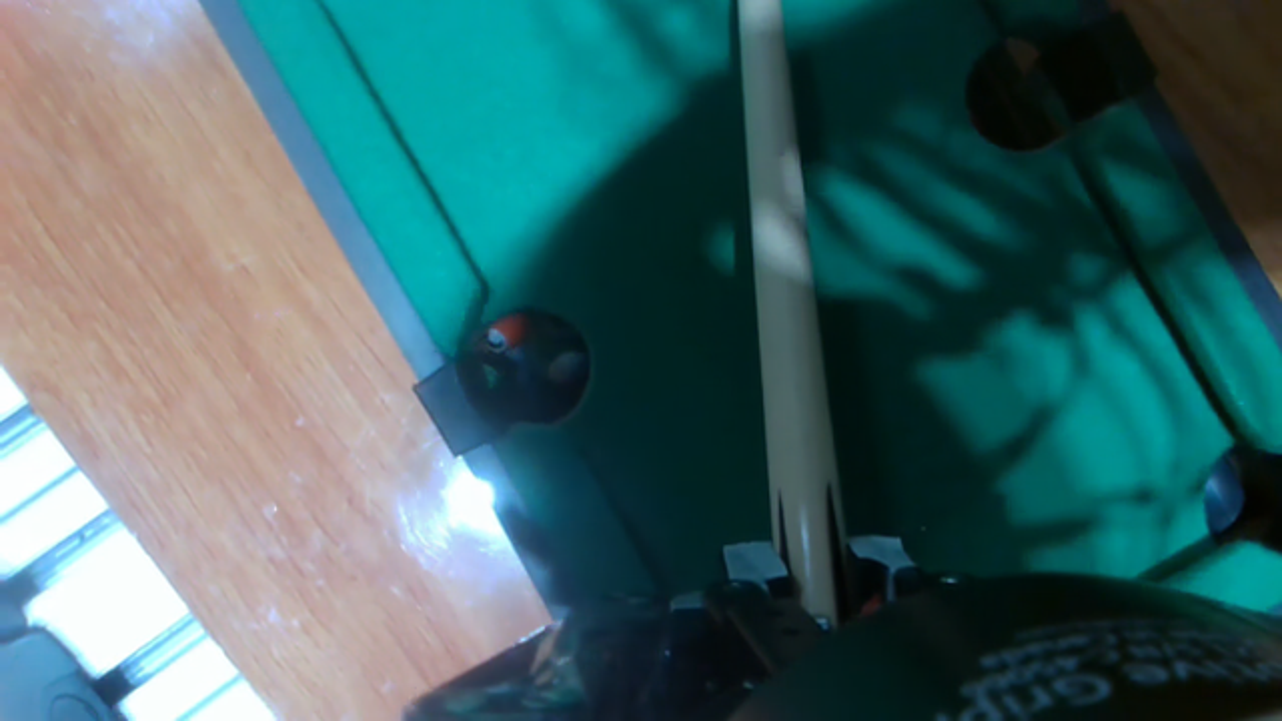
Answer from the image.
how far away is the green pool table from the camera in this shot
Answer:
about 27.9cm
